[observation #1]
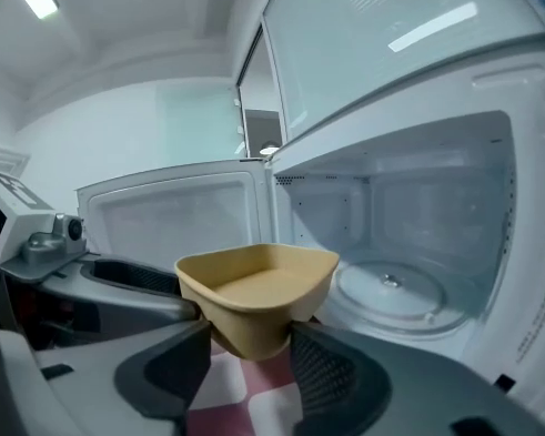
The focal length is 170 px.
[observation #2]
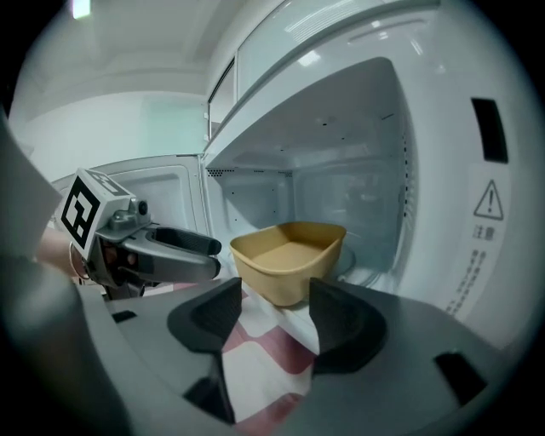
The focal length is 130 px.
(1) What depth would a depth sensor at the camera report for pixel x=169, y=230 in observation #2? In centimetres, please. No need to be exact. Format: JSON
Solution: {"answer_cm": 16}
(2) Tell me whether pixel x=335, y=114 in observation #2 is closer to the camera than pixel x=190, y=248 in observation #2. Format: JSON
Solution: {"answer": true}
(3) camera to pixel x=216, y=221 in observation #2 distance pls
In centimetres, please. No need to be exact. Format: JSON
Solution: {"answer_cm": 26}
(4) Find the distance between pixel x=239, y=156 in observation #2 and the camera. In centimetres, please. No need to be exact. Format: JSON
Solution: {"answer_cm": 19}
